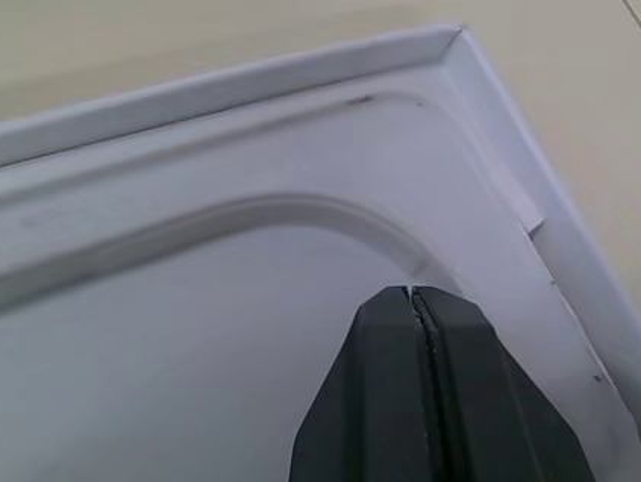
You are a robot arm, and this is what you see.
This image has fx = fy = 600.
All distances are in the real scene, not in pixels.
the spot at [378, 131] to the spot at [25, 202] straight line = 6.3 centimetres
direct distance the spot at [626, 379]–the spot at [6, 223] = 10.7 centimetres
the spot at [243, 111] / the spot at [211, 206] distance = 2.1 centimetres
